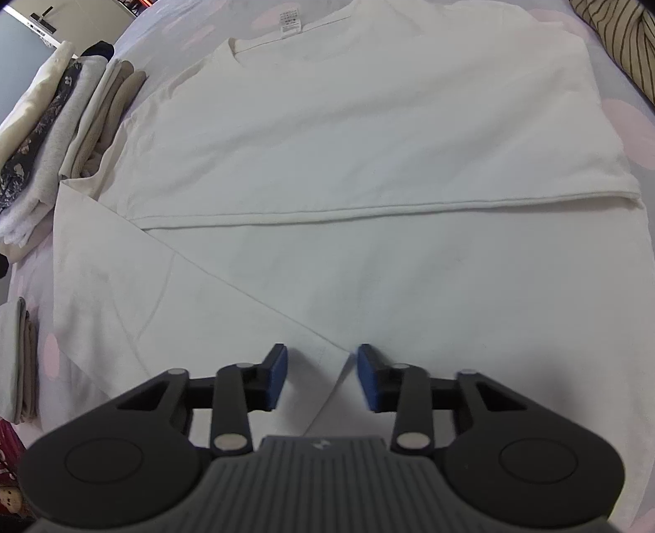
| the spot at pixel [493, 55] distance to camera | 7.3 inches |
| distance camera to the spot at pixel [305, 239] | 7.5 inches |
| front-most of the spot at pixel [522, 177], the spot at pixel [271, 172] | the spot at pixel [522, 177] |
